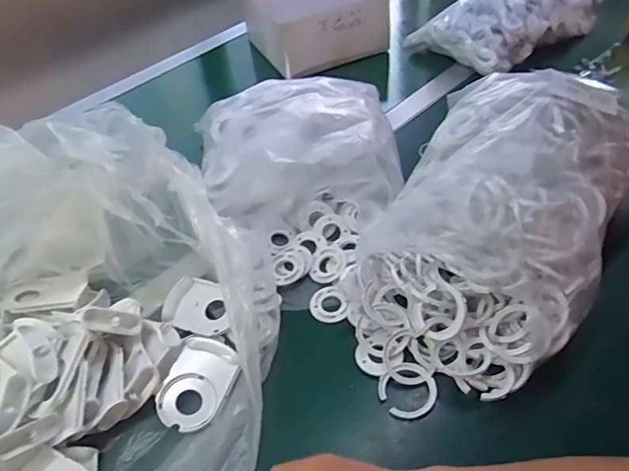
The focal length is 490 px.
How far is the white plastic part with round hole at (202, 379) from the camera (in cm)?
45.1
